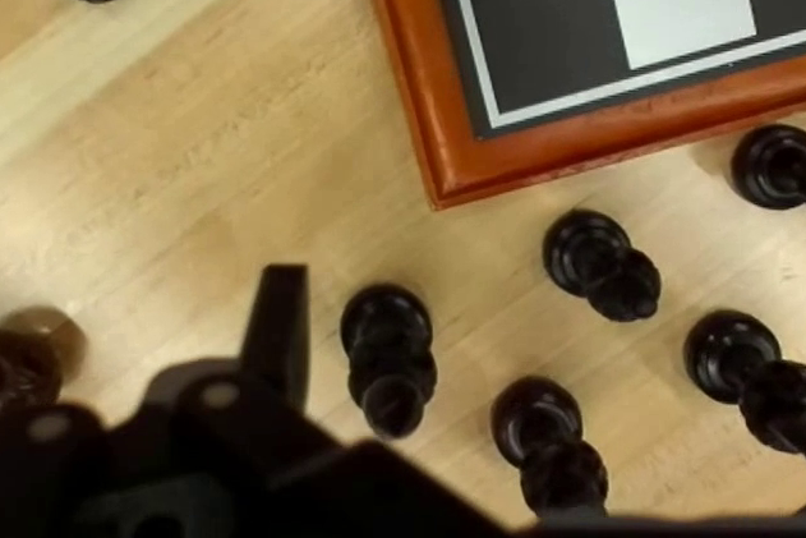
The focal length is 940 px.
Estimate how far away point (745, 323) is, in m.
0.310
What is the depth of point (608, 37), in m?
0.286
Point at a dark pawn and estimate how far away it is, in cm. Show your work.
Position in the image: (600, 269)
Opposite edges: (577, 296), (630, 242)
Apparent size = sqrt((630 - 577)^2 + (296 - 242)^2) = 76 px
Real size ≈ 2.2 cm
Depth = focal length * real size / apparent size = 940 * 2.2 / 76 = 27.2 cm
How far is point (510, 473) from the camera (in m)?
0.327
